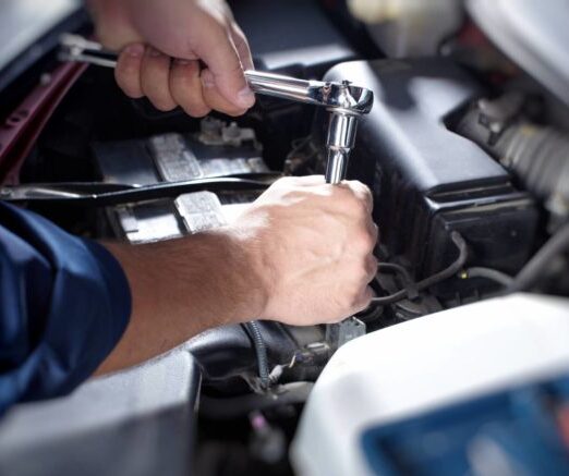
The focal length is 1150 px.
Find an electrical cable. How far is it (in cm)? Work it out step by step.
Position in the image: (431, 278)
Opposite edges: (379, 305), (467, 249)
Apparent size = √((467 − 379)² + (305 − 249)²) = 104 px
Real size ≈ 7.3 cm
Distance = focal length × real size / apparent size = 1150 × 7.3 / 104 = 80.7 cm
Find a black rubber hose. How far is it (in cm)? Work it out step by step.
Position in the image: (254, 401)
Opposite edges: (200, 412), (311, 390)
Apparent size = √((311 − 200)² + (412 − 390)²) = 113 px
Real size ≈ 7.4 cm
Distance = focal length × real size / apparent size = 1150 × 7.4 / 113 = 75.3 cm
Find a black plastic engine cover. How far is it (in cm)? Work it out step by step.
Position in the image: (433, 170)
Opposite edges: (372, 63), (503, 270)
Apparent size = √((503 − 372)² + (270 − 63)²) = 245 px
Real size ≈ 18.1 cm
Distance = focal length × real size / apparent size = 1150 × 18.1 / 245 = 85.0 cm
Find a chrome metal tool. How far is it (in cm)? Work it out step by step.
Position in the image: (279, 87)
Opposite edges: (61, 39), (358, 120)
Apparent size = √((358 − 61)² + (120 − 39)²) = 308 px
Real size ≈ 21.0 cm
Distance = focal length × real size / apparent size = 1150 × 21.0 / 308 = 78.4 cm
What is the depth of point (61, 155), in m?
1.00
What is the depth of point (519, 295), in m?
0.68
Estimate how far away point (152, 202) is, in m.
0.92
